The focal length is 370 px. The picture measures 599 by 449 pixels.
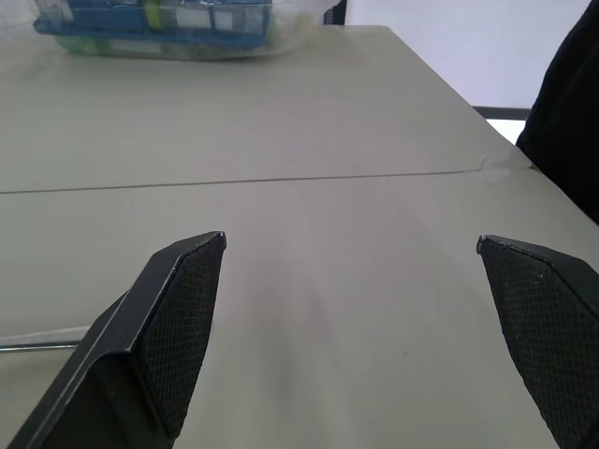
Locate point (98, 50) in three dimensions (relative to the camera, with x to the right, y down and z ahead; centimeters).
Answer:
(-22.6, -20.1, 42.3)

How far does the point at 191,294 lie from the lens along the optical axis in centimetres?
7.6

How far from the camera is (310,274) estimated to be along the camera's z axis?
0.195 m

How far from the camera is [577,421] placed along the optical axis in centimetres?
6.4

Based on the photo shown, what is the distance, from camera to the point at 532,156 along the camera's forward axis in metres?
0.339

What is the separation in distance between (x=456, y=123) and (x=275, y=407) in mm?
330

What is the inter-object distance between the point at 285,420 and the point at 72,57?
0.475m

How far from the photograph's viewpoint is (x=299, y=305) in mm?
179

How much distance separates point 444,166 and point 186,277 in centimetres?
27.4

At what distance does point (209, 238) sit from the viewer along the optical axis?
90mm

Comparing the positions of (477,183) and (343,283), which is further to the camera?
(477,183)

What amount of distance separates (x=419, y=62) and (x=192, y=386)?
21.30 inches

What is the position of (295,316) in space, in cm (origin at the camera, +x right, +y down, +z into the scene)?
(0.0, 4.3, 17.4)

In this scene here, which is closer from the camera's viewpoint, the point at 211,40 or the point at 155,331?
the point at 155,331

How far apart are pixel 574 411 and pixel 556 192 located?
278 millimetres

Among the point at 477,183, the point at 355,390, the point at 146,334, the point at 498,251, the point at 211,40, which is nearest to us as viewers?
the point at 146,334

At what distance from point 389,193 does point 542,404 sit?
7.99 inches

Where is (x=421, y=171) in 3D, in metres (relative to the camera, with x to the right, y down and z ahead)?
(0.100, -0.041, 0.292)

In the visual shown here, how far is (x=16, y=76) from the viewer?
0.386 m

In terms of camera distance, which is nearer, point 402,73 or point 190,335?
point 190,335

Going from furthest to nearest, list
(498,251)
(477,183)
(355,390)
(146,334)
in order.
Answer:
1. (477,183)
2. (355,390)
3. (498,251)
4. (146,334)

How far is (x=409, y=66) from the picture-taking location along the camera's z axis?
48.7 centimetres

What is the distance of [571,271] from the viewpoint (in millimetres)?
70
